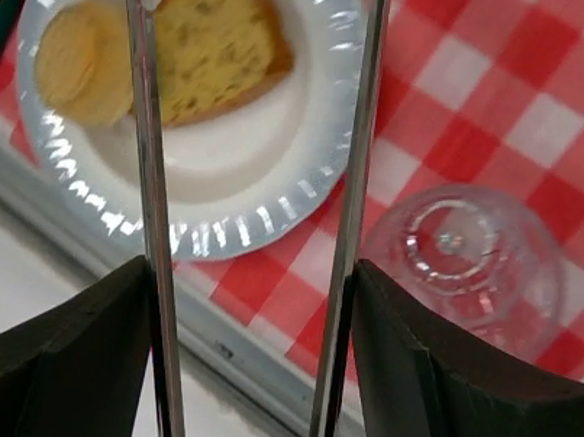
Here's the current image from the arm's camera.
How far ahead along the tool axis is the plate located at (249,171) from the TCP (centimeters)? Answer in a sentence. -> Only counting the approach direction, the plate located at (249,171) is forward of the fingertip plane by 13.9 cm.
